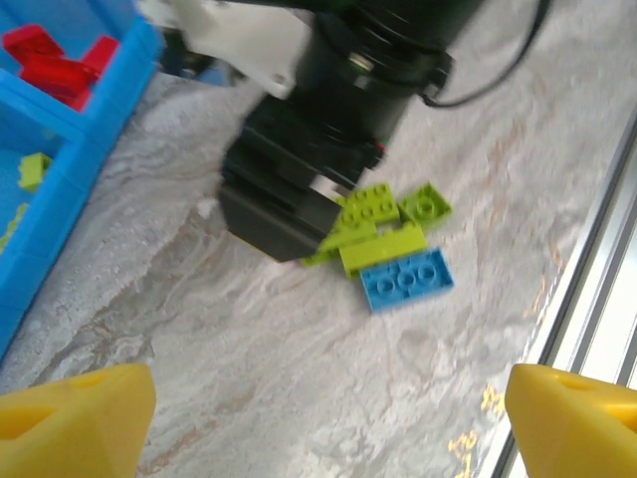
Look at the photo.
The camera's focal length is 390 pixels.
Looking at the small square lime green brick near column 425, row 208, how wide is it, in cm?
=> Around 3.2 cm across.
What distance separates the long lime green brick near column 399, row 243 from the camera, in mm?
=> Depth: 291 mm.
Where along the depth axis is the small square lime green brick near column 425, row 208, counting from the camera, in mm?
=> It's 314 mm away.
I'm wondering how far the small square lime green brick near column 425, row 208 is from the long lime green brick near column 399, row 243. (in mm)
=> Estimated: 44 mm.
